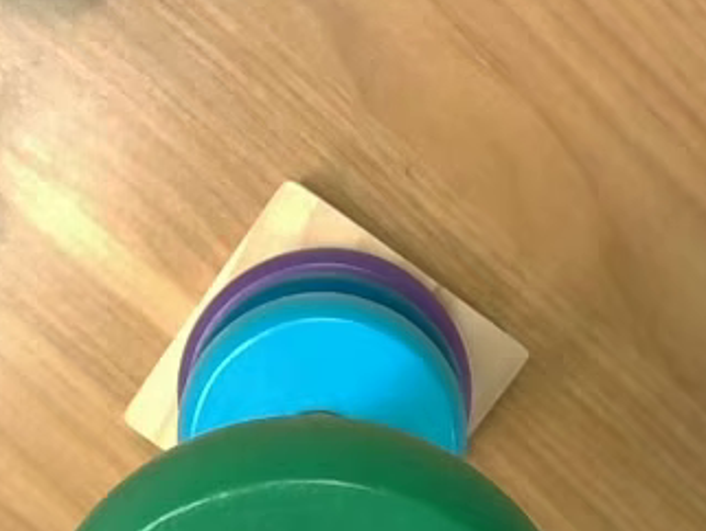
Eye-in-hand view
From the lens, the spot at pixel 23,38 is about 24.7 centimetres away.
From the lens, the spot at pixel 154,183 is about 25.1 centimetres away.
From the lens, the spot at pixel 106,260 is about 25.2 centimetres away.
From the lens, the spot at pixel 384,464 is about 8.3 centimetres away.
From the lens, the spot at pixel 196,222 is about 25.2 centimetres away.
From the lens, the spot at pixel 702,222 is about 25.9 centimetres away.
